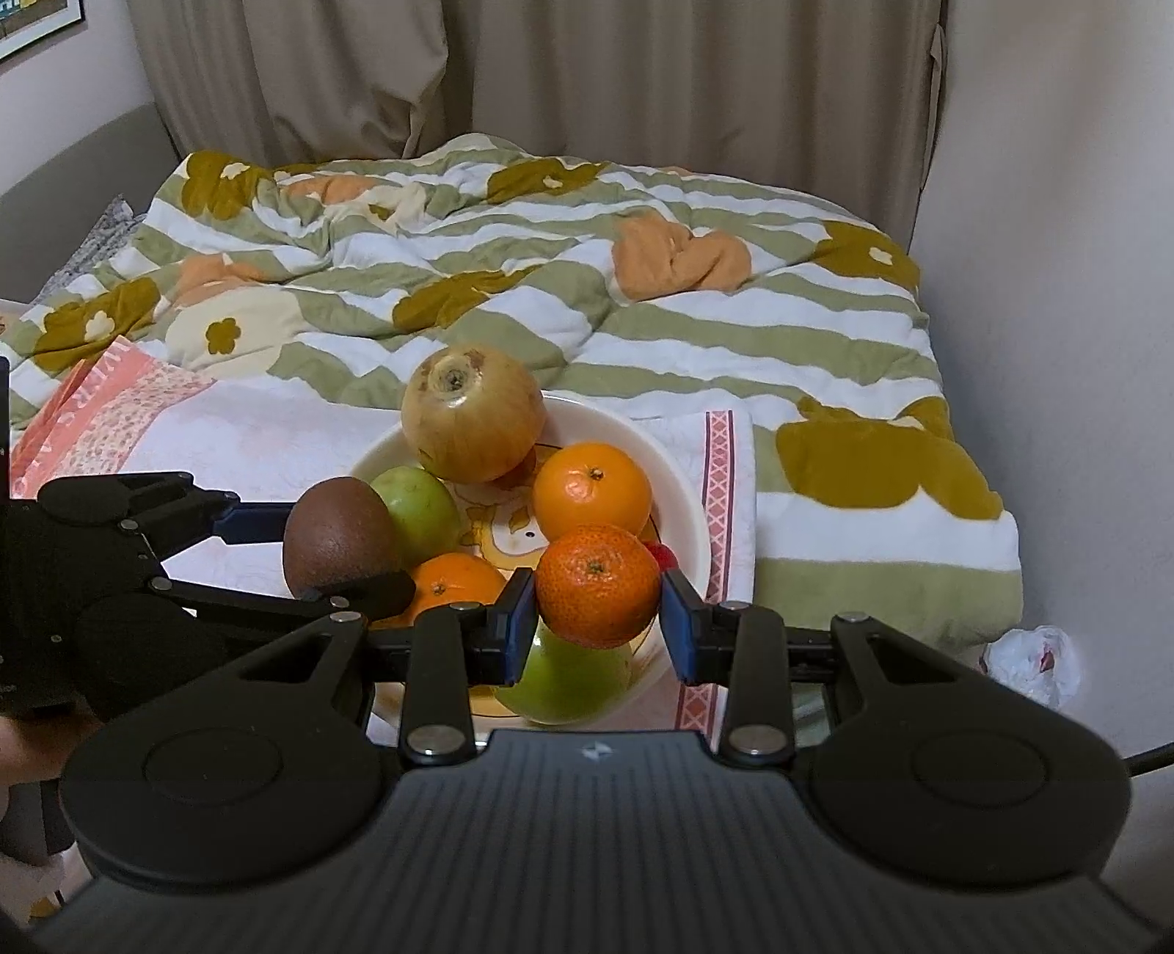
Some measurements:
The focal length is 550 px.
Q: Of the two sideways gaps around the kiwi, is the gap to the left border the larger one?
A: no
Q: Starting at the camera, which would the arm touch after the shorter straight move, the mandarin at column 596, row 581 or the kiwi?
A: the mandarin
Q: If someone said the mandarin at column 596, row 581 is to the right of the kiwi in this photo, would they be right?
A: yes
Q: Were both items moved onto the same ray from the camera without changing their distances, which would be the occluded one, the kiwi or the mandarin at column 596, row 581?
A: the kiwi
